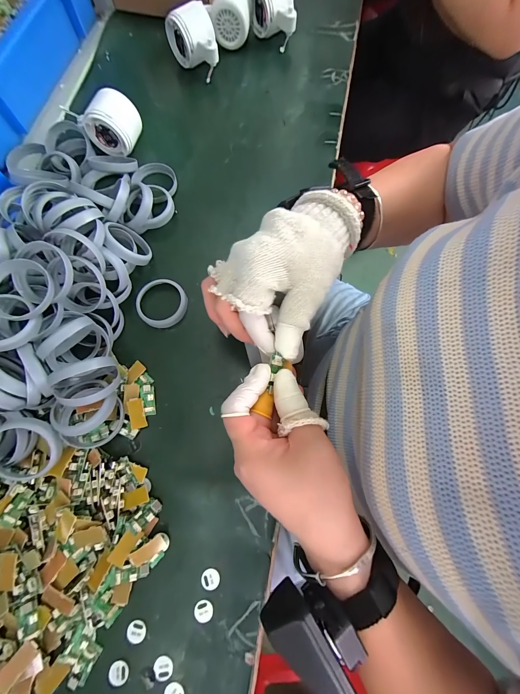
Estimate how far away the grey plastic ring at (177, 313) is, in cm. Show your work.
Edge pixels: (135, 304), (188, 304)
Actual size ≈ 6.3 cm
Size in pixels = 188 − 135 = 53 px
Focal length ≈ 280 px
Depth = focal length × actual size ÷ size in pixels = 280 × 6.3 ÷ 53 = 33.3 cm
